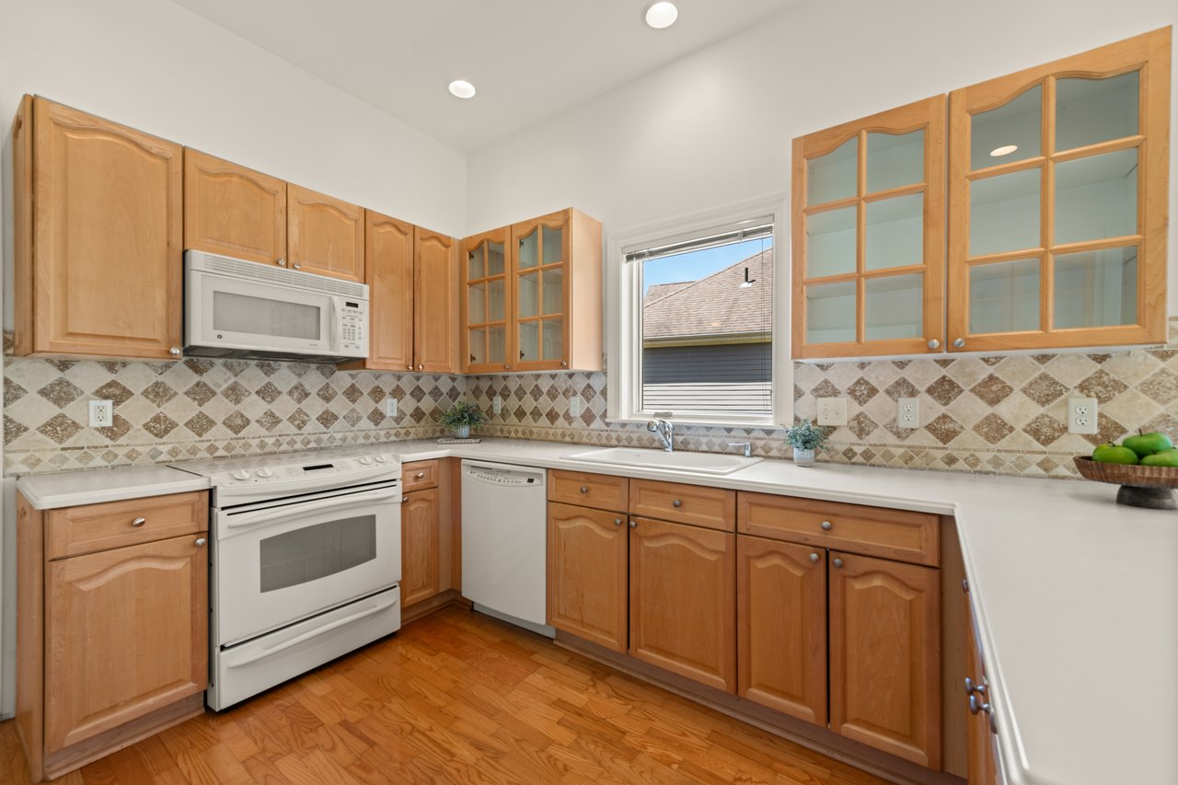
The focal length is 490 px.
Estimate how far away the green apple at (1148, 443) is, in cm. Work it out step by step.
Opposite edges: (1124, 447), (1167, 435)
True size ≈ 12.1 cm
Size in the image = √((1167 − 1124)² + (447 − 435)²) = 45 px
Distance from the camera = focal length × true size ÷ size in the image = 490 × 12.1 ÷ 45 = 131.8 cm
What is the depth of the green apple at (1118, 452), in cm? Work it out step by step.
Opposite edges: (1091, 454), (1138, 459)
True size ≈ 13.1 cm
Size in the image = √((1138 − 1091)² + (459 − 454)²) = 47 px
Distance from the camera = focal length × true size ÷ size in the image = 490 × 13.1 ÷ 47 = 136.6 cm
